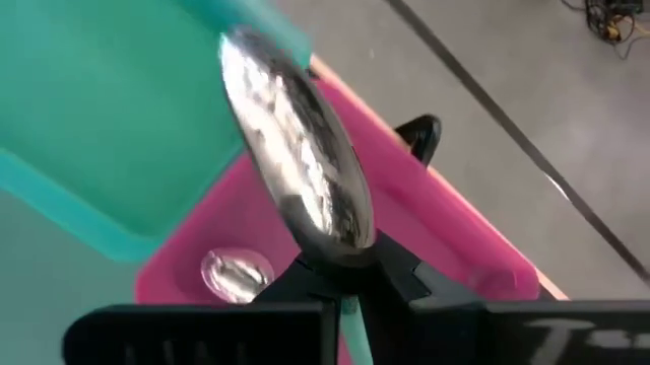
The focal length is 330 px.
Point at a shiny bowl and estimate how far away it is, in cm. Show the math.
Position in the image: (300, 173)
Edge pixels: (258, 167), (340, 125)
Apparent size = √((340 − 258)² + (167 − 125)²) = 92 px
Physical size ≈ 2.2 cm
Distance from the camera = focal length × physical size / apparent size = 330 × 2.2 / 92 = 7.9 cm
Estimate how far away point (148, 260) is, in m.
0.238
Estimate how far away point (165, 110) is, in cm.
25.9
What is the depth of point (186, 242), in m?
0.249
